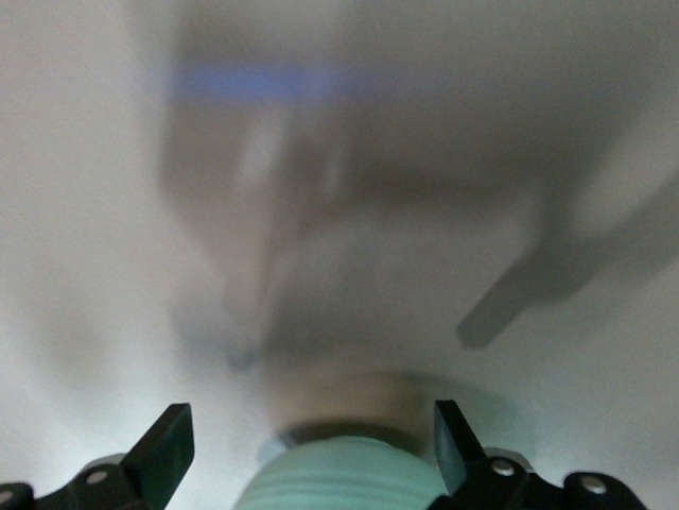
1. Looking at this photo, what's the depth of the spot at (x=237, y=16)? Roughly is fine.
It's 93 mm away.
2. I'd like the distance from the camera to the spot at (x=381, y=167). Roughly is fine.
Estimated at 114 mm.
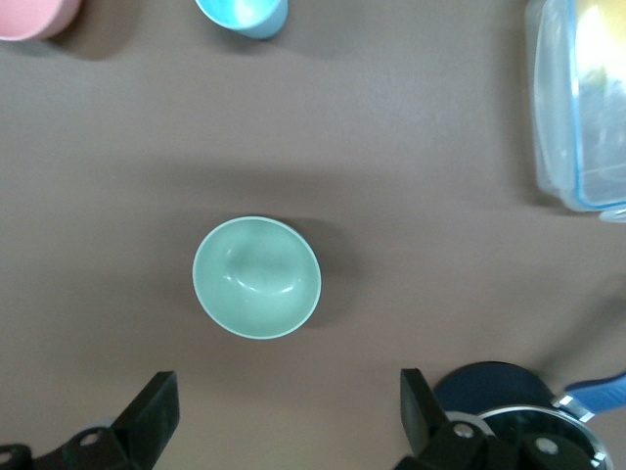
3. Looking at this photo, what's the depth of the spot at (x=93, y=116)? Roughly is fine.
It's 413 mm away.
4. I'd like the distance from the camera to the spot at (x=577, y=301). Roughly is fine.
Estimated at 421 mm.
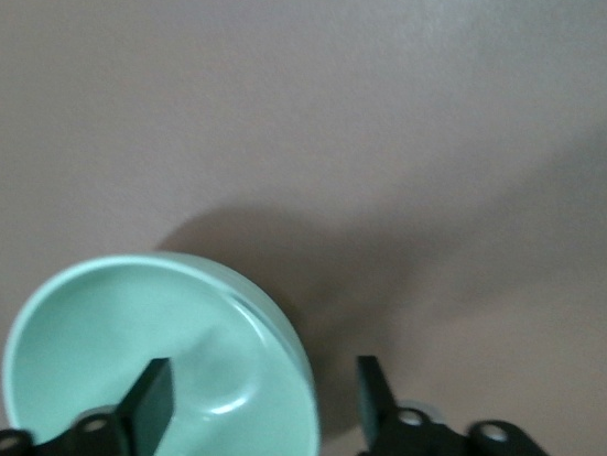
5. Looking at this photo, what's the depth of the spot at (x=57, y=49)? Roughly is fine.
It's 198 mm away.
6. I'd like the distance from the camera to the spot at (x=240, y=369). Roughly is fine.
Estimated at 206 mm.
